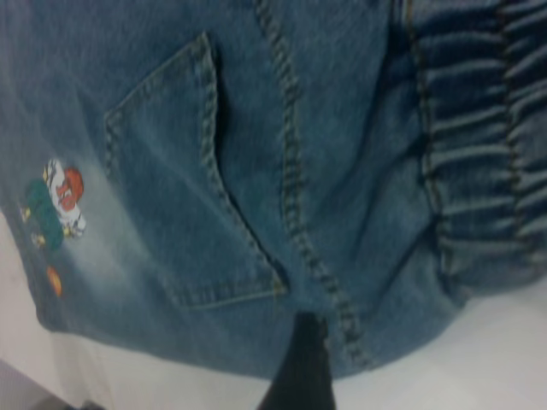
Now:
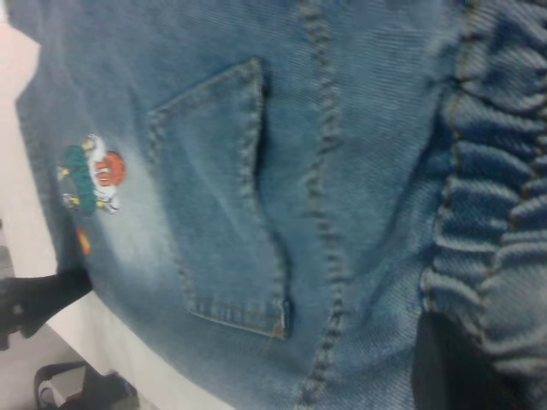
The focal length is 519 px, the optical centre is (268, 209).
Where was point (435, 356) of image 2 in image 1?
on the gripper
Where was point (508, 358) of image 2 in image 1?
on the gripper
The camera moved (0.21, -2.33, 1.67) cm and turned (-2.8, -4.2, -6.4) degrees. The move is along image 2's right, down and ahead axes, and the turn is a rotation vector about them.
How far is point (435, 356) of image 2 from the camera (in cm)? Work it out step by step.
Match in image 1: it moves with the camera, so can't triangulate
Estimated depth ≈ 10.4 cm
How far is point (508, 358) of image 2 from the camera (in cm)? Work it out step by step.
Match in image 1: it moves with the camera, so can't triangulate
Estimated depth ≈ 10.7 cm
